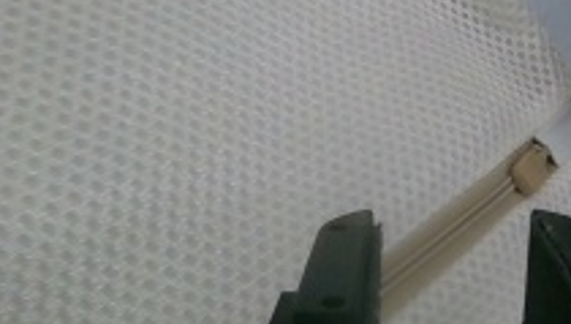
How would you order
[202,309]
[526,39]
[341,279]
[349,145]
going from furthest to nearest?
[526,39] > [349,145] > [202,309] > [341,279]

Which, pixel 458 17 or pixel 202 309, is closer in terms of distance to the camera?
pixel 202 309

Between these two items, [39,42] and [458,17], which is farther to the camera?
[458,17]

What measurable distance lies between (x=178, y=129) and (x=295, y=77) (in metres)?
0.039

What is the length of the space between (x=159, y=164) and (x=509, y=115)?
119mm

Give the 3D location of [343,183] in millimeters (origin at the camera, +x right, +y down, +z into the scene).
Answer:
(17, 6, 167)

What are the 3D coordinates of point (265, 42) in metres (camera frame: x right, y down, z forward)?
(-0.005, -0.034, 0.177)

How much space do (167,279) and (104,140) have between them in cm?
3.6

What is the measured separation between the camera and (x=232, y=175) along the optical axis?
15.5 centimetres

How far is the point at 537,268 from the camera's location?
0.295 ft

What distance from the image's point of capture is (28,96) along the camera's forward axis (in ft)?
0.476

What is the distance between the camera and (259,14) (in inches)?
7.08

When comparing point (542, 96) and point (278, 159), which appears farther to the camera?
point (542, 96)

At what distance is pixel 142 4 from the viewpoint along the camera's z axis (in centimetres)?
16.6

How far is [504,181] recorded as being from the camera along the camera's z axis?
0.188 meters

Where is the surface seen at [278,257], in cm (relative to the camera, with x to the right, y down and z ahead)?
(-0.1, 2.4, 15.0)

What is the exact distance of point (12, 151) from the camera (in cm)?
13.9

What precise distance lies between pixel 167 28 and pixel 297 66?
0.036 metres

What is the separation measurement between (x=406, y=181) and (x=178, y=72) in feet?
0.230

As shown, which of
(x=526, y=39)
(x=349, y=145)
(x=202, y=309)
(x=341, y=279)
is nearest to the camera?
(x=341, y=279)

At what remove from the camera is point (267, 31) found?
179 millimetres

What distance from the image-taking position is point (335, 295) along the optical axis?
7.7 cm

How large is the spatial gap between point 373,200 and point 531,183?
2.35 inches
